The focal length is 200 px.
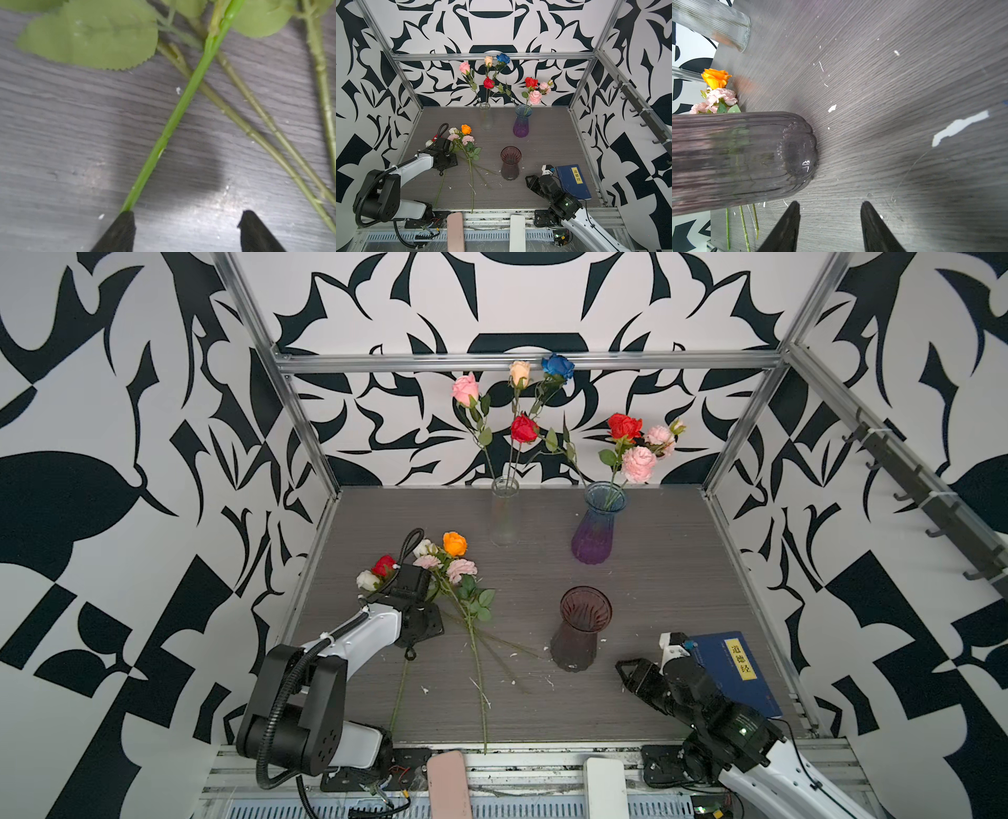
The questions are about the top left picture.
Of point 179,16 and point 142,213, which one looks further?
point 142,213

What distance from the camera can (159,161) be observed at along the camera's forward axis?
106mm

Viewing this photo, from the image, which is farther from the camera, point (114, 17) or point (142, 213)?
point (142, 213)

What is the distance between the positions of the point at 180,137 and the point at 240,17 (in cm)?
6.2

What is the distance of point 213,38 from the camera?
86 mm

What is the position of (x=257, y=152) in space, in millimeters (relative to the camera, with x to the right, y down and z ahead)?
(51, 14, 109)

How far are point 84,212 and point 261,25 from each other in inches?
4.94

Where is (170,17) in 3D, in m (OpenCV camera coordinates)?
(0.001, -0.047, 0.089)

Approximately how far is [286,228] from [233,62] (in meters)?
0.10

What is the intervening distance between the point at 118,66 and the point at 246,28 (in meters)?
0.06

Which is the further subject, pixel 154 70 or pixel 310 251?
pixel 310 251

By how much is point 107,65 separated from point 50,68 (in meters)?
0.03

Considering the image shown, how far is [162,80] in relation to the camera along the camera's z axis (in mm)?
97

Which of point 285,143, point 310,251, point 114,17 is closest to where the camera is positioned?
point 114,17

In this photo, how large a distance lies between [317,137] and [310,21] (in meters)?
0.06

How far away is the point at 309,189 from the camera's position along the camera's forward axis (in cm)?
11.4

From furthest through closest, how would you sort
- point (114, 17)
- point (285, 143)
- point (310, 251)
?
point (310, 251), point (285, 143), point (114, 17)

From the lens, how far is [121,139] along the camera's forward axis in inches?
4.04

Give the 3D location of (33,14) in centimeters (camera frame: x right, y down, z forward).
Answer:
(-5.8, -4.6, 8.8)

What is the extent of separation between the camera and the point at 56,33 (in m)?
0.09

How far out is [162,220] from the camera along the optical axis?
11.4cm

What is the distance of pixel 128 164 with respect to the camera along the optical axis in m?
0.11

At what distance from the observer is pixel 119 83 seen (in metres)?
0.10
